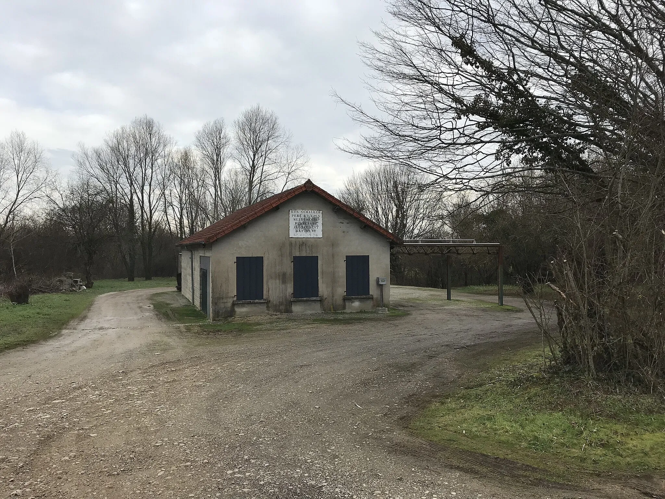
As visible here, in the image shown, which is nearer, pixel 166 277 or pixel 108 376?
pixel 108 376

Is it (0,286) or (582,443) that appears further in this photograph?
(0,286)

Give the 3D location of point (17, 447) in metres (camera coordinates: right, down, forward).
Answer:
(-3.31, 2.08, 4.89)

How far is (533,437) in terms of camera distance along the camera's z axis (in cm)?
510

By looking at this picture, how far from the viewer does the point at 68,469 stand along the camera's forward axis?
4387 millimetres

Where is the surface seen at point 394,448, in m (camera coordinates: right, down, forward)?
(0.65, 2.10, 4.92)

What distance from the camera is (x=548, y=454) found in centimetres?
472

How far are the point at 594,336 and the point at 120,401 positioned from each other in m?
6.51

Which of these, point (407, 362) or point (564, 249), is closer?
point (564, 249)

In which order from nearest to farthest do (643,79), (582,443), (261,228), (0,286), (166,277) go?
(582,443)
(643,79)
(261,228)
(0,286)
(166,277)

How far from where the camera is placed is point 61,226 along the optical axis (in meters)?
34.0

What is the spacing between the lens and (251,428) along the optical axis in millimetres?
5441

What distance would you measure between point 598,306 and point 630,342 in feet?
1.88

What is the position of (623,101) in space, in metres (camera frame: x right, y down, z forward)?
(4.29, -2.18, 6.86)

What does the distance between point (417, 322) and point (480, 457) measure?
390 inches

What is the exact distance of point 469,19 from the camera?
7426 millimetres

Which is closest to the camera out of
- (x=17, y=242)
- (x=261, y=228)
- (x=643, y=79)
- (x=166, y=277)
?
(x=643, y=79)

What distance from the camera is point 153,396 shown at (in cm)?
675

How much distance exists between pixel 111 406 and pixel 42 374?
2613 mm

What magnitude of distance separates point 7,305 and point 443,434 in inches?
699

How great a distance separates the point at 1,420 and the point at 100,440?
1630 millimetres

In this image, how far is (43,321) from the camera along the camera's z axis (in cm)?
1381

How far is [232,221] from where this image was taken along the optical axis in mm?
16734
